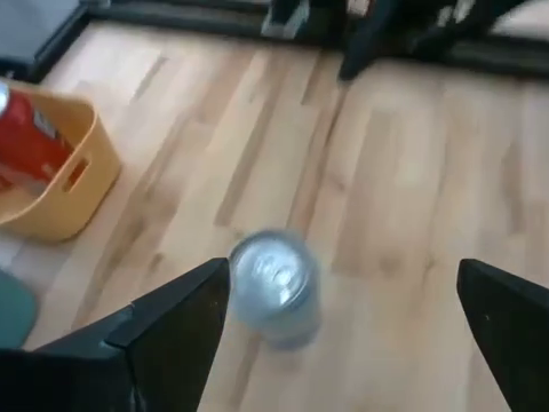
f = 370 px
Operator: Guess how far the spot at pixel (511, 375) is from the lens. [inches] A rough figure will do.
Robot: 3
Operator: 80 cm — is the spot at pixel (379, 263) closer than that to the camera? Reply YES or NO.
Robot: YES.
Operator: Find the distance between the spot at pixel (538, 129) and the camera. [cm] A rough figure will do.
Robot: 40
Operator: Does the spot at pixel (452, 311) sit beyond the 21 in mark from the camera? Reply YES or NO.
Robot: NO.
